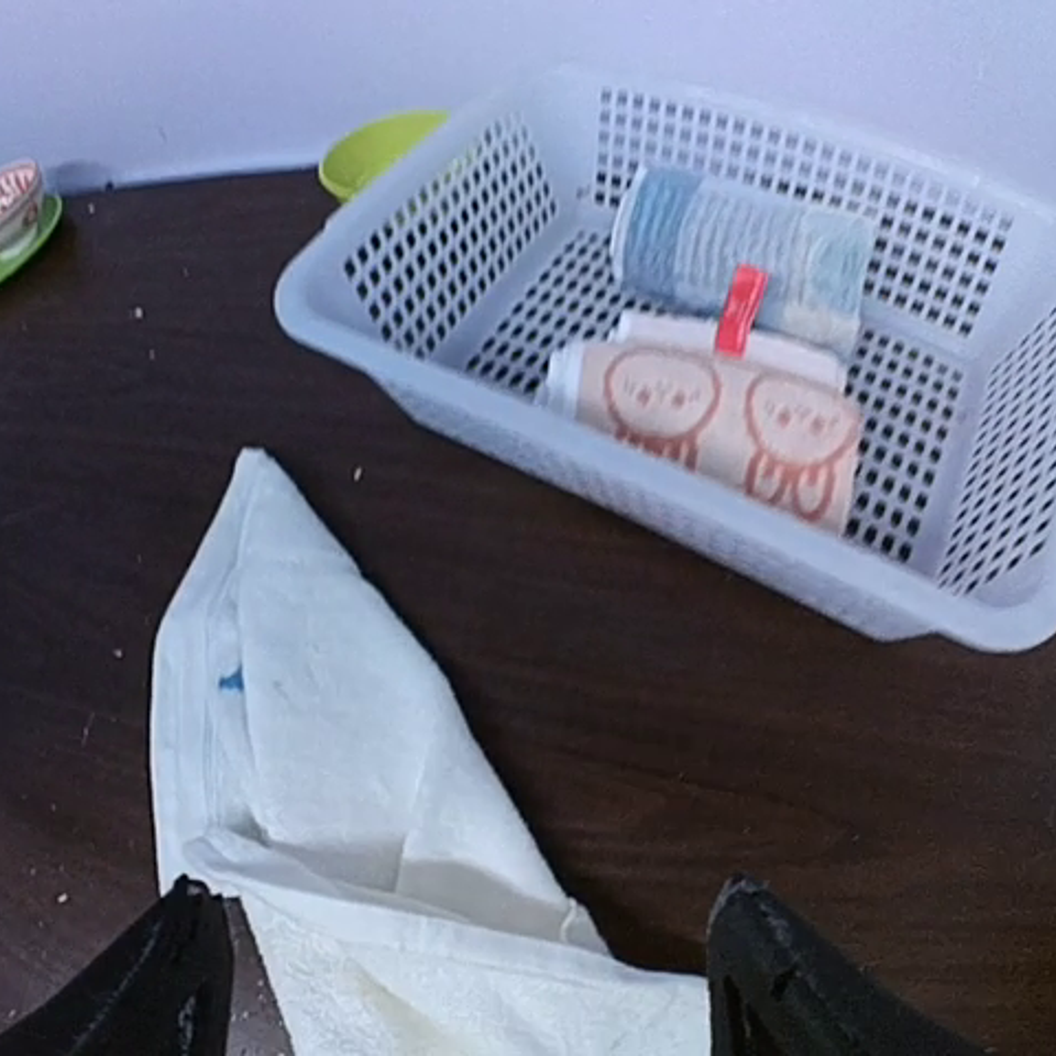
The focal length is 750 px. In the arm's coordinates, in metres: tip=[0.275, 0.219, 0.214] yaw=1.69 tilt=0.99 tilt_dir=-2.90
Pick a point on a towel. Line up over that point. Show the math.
Towel: pixel (326, 790)
Where the gripper would land: (556, 936)
Error right in the picture ≈ -0.092 m
Error up in the picture ≈ 0.061 m
Picture right, in the arm's axes = (cos(yaw), sin(yaw)) = (cos(1.69), sin(1.69)) = (-0.119, 0.993)
Picture up, in the arm's axes = (-sin(yaw), cos(yaw)) = (-0.993, -0.119)
Move = error right · picture right + error up · picture up = -0.092 · (-0.119, 0.993) + 0.061 · (-0.993, -0.119) = (-0.050, -0.099) m
New position = tip + move = (0.275, 0.219) + (-0.050, -0.099) = (0.225, 0.120) m
Distance to move = √((-0.050)² + (-0.099)²) = 0.111 m
Already lined up (within 0.02 m)? 0.111 ≥ 0.02, so no
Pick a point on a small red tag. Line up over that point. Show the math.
Small red tag: pixel (746, 287)
Where the gripper would land: (556, 936)
Error right in the picture ≈ 0.114 m
Error up in the picture ≈ 0.259 m
Picture right, in the arm's axes = (cos(yaw), sin(yaw)) = (cos(1.69), sin(1.69)) = (-0.119, 0.993)
Picture up, in the arm's axes = (-sin(yaw), cos(yaw)) = (-0.993, -0.119)
Move = error right · picture right + error up · picture up = 0.114 · (-0.119, 0.993) + 0.259 · (-0.993, -0.119) = (-0.271, 0.082) m
New position = tip + move = (0.275, 0.219) + (-0.271, 0.082) = (0.004, 0.301) m
Distance to move = √((-0.271)² + 0.082²) = 0.283 m
Already lined up (within 0.02 m)? 0.283 ≥ 0.02, so no
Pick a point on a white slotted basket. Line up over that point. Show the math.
White slotted basket: pixel (445, 284)
Where the gripper would land: (556, 936)
Error right in the picture ≈ -0.034 m
Error up in the picture ≈ 0.318 m
Picture right, in the arm's axes = (cos(yaw), sin(yaw)) = (cos(1.69), sin(1.69)) = (-0.119, 0.993)
Picture up, in the arm's axes = (-sin(yaw), cos(yaw)) = (-0.993, -0.119)
Move = error right · picture right + error up · picture up = -0.034 · (-0.119, 0.993) + 0.318 · (-0.993, -0.119) = (-0.312, -0.072) m
New position = tip + move = (0.275, 0.219) + (-0.312, -0.072) = (-0.037, 0.147) m
Distance to move = √((-0.312)² + (-0.072)²) = 0.320 m
Already lined up (within 0.02 m)? 0.320 ≥ 0.02, so no
